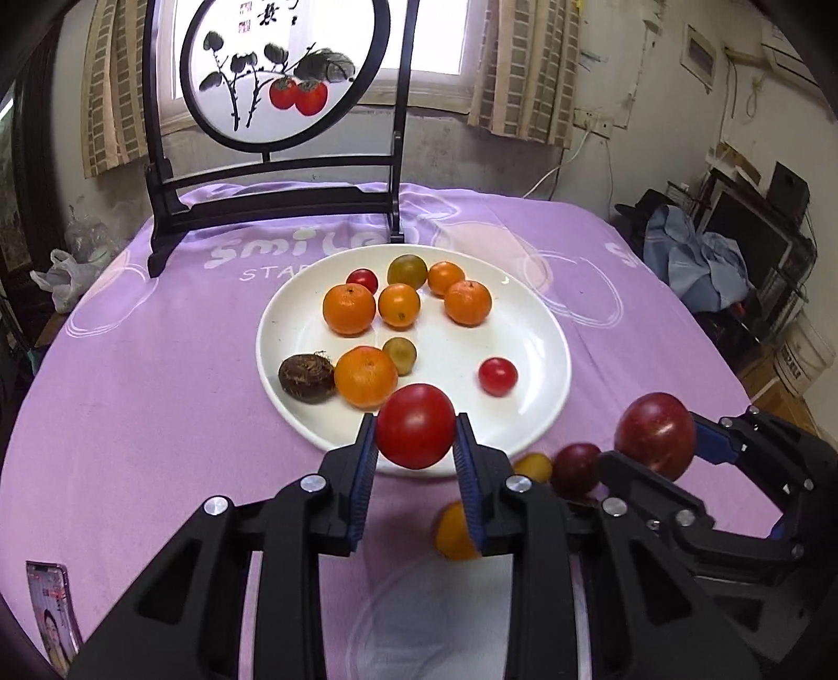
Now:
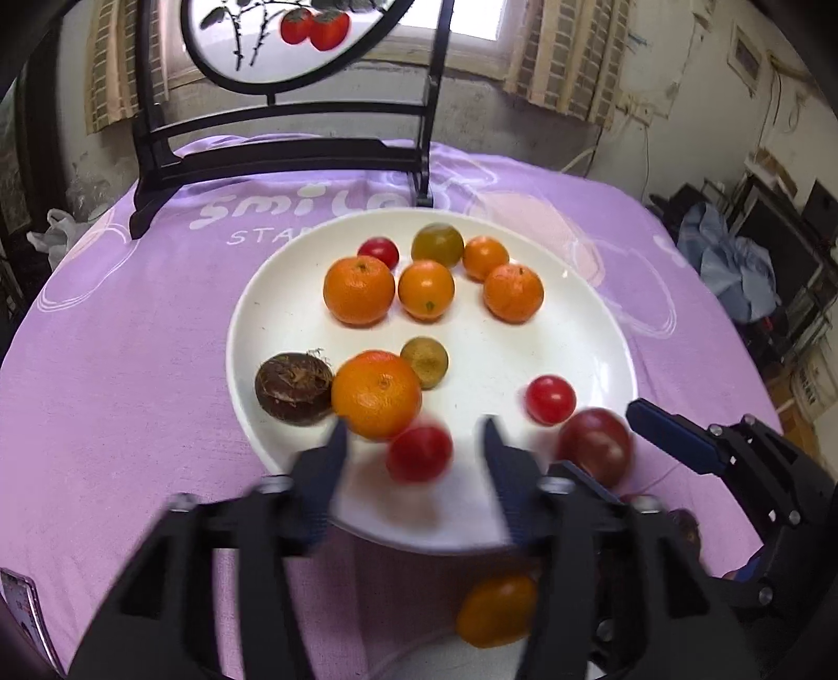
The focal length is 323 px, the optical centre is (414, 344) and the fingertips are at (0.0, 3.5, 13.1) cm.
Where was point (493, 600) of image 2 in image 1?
[462, 520]
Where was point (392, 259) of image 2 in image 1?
[373, 285]
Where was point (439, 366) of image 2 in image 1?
[410, 356]
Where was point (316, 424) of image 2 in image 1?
[326, 401]
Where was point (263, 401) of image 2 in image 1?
[286, 385]
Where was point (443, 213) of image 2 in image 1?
[412, 245]
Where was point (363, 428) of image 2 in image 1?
[357, 396]
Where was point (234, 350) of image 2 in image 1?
[261, 355]
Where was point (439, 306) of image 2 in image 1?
[409, 316]
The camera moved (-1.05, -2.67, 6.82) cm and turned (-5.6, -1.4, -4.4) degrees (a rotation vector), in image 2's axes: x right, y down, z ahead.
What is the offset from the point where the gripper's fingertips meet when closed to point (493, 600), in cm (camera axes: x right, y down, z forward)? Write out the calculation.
In image 1: (462, 520)
Lens distortion: too large to triangulate
Depth by eye ≈ 9.8 cm
Right of the camera ≈ 3.3 cm
Down from the camera ≈ 10.4 cm
From the fingertips = (right, down, depth) − fingertips = (3.3, 10.4, 9.8) − (0.0, 3.5, 13.1) = (3.3, 6.9, -3.3) cm
Between the fingers? no
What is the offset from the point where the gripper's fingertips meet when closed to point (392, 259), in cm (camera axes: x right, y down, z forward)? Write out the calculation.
In image 1: (373, 285)
Lens distortion: too large to triangulate
Depth by eye ≈ 22.7 cm
Right of the camera ≈ -1.6 cm
Down from the camera ≈ -6.2 cm
From the fingertips = (right, down, depth) − fingertips = (-1.6, -6.2, 22.7) − (0.0, 3.5, 13.1) = (-1.6, -9.7, 9.6) cm
Between the fingers? no
